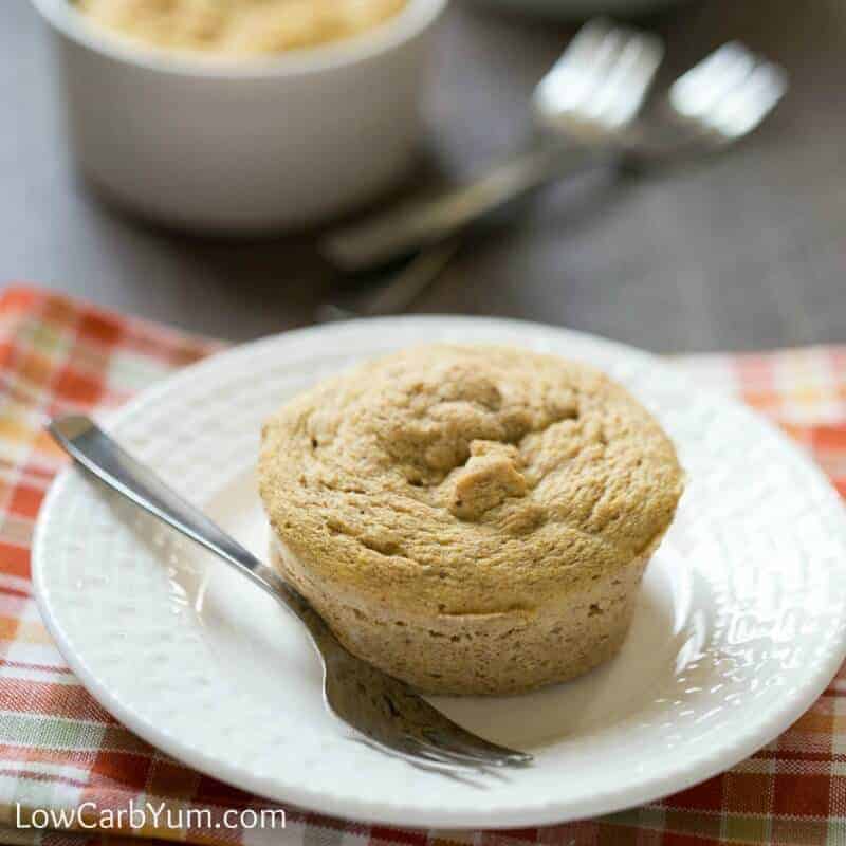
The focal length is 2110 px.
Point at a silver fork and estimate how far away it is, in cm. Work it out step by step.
Pixel: (344, 673)
Opposite edges: (56, 419), (483, 770)
Apparent size = √((483 − 56)² + (770 − 419)²) = 553 px
Real size ≈ 11.6 cm
Distance from the camera = focal length × real size ÷ apparent size = 2110 × 11.6 ÷ 553 = 44.3 cm
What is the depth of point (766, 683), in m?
0.435
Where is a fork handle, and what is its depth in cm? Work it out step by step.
Pixel: (172, 508)
Opposite edges: (54, 421), (327, 628)
Apparent size = √((327 − 54)² + (628 − 421)²) = 343 px
Real size ≈ 7.7 cm
Distance from the camera = focal length × real size ÷ apparent size = 2110 × 7.7 ÷ 343 = 47.4 cm
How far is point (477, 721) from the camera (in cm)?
44.4
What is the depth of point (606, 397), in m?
0.483
